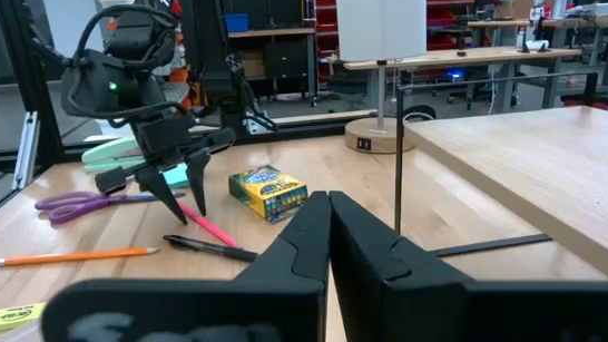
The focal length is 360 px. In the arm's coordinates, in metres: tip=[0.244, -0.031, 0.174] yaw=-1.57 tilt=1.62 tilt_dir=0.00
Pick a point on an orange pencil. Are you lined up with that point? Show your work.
Orange pencil: at (42, 259)
Where the gripper would land if it went straight down: below the picture
Gap right in the picture: about -0.299 m
Gap up in the picture: about 0.242 m
Picture right, in the arm's axes = (cos(yaw), sin(yaw)) = (cos(-1.57), sin(-1.57)) = (0.001, -1.000)
Picture up, in the arm's axes = (-sin(yaw), cos(yaw)) = (1.000, 0.001)
Move = gap right * picture right + gap up * picture up = -0.299 * (0.001, -1.000) + 0.242 * (1.000, 0.001) = (0.242, 0.299) m
New position = tip + move = (0.244, -0.031) + (0.242, 0.299) = (0.486, 0.268) m
Distance to move = sqrt(0.242^2 + 0.299^2) = 0.385 m
Lined up (within 0.02 m)? 0.385 >= 0.02, so no
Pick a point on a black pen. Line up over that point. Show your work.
Black pen: at (186, 243)
Where the gripper would land if it went straight down: below the picture
Gap right in the picture: about -0.142 m
Gap up in the picture: about 0.262 m
Picture right, in the arm's axes = (cos(yaw), sin(yaw)) = (cos(-1.57), sin(-1.57)) = (0.001, -1.000)
Picture up, in the arm's axes = (-sin(yaw), cos(yaw)) = (1.000, 0.001)
Move = gap right * picture right + gap up * picture up = -0.142 * (0.001, -1.000) + 0.262 * (1.000, 0.001) = (0.262, 0.142) m
New position = tip + move = (0.244, -0.031) + (0.262, 0.142) = (0.506, 0.111) m
Distance to move = sqrt(0.262^2 + 0.142^2) = 0.298 m
Lined up before moving (within 0.02 m)? 0.298 >= 0.02, so no
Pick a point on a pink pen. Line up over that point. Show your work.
Pink pen: at (204, 223)
Where the gripper would land if it went straight down: below the picture
Gap right in the picture: about -0.132 m
Gap up in the picture: about 0.307 m
Picture right, in the arm's axes = (cos(yaw), sin(yaw)) = (cos(-1.57), sin(-1.57)) = (0.001, -1.000)
Picture up, in the arm's axes = (-sin(yaw), cos(yaw)) = (1.000, 0.001)
Move = gap right * picture right + gap up * picture up = -0.132 * (0.001, -1.000) + 0.307 * (1.000, 0.001) = (0.307, 0.132) m
New position = tip + move = (0.244, -0.031) + (0.307, 0.132) = (0.551, 0.101) m
Distance to move = sqrt(0.307^2 + 0.132^2) = 0.334 m
Lined up before moving (within 0.02 m)? 0.334 >= 0.02, so no
